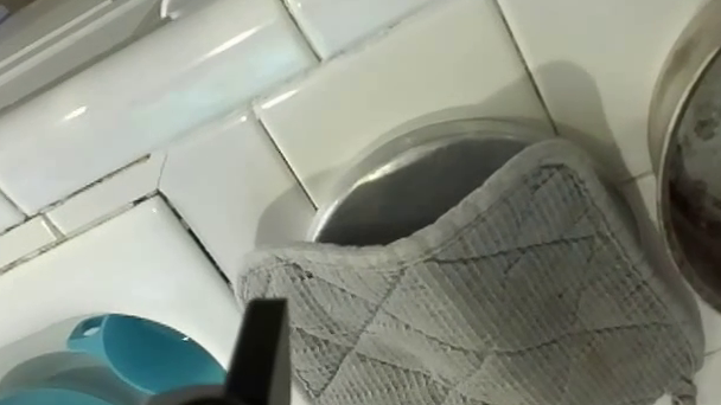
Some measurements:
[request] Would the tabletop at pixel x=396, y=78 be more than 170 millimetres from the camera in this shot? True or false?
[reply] true
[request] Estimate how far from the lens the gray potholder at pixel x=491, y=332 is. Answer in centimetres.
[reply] approx. 33.8 centimetres
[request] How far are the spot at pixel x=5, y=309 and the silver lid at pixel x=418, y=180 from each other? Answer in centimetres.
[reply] approx. 21.1 centimetres
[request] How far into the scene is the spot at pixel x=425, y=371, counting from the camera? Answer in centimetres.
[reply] approx. 38.0 centimetres
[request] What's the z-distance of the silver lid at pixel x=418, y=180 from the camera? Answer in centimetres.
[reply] approx. 35.4 centimetres
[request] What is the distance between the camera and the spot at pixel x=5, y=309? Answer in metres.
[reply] approx. 0.416 metres
